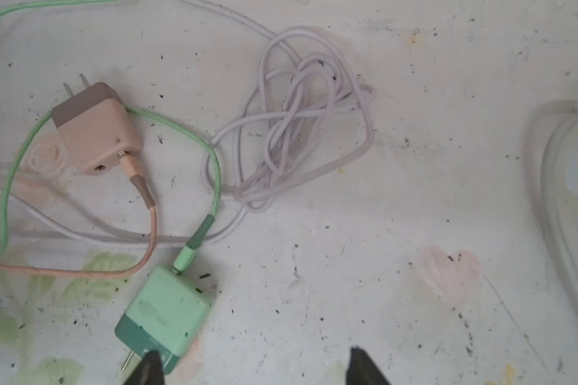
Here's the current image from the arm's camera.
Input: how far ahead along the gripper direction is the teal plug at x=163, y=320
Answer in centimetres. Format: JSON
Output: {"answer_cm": 8.6}
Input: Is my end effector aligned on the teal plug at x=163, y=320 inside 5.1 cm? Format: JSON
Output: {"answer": false}
